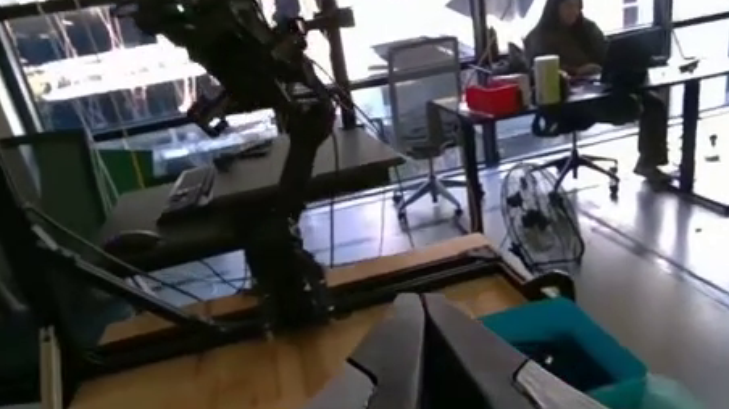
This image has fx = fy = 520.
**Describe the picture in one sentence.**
A gripper points over a wooden tabletop with a black robot arm and a teal bin, while someone sits at a desk by large windows in the background.

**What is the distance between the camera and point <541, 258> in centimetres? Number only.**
247

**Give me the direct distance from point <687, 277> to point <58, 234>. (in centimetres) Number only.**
253

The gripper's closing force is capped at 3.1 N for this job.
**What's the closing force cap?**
3.1 N

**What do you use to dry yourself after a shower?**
A towel

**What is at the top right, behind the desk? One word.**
Person

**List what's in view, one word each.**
Gripper, arm, table, bin, fan, chair, desk, person, keyboard, windows

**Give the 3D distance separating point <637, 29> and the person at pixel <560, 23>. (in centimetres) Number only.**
51

